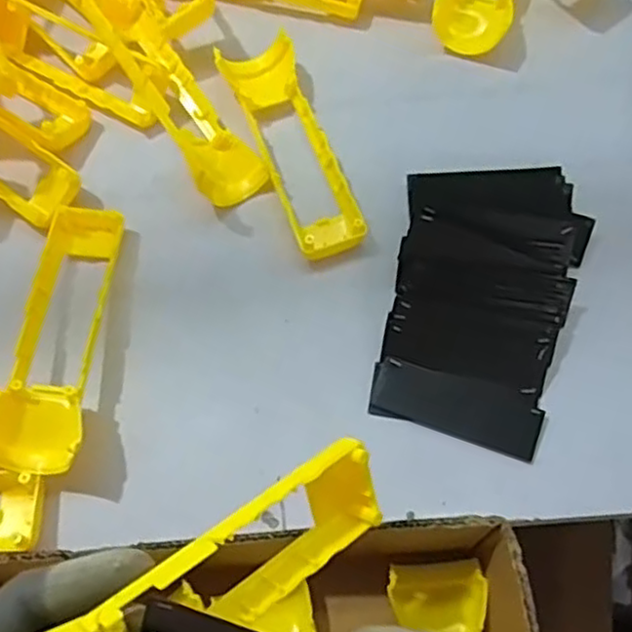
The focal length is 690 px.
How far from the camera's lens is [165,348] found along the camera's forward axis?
40.4cm

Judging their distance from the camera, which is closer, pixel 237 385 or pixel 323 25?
pixel 237 385

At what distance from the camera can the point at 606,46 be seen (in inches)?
19.67

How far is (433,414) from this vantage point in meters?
0.388

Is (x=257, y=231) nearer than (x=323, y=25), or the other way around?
(x=257, y=231)

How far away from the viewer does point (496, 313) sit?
0.396 metres

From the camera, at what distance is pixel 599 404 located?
15.49 inches

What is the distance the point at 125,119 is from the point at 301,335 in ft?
0.653

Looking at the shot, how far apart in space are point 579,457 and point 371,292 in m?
0.150

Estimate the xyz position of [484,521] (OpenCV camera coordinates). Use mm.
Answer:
(83, 101, 336)

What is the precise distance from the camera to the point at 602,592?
61.6 cm

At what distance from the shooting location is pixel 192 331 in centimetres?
40.7

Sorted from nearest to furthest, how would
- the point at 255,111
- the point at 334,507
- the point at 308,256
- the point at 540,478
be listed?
the point at 334,507 → the point at 540,478 → the point at 308,256 → the point at 255,111

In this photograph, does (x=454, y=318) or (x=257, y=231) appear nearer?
(x=454, y=318)

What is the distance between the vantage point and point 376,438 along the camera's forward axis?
1.258 ft

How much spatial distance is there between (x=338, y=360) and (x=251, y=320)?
0.190 feet

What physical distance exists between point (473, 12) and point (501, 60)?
0.125 ft

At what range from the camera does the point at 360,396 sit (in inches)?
15.41

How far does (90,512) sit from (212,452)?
0.073 meters

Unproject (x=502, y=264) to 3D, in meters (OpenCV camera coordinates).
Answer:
(0.108, -0.029, 0.405)

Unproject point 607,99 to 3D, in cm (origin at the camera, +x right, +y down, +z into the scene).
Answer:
(19.6, -14.5, 47.8)

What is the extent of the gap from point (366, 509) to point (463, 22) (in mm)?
352

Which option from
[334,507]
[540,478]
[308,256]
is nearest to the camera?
[334,507]
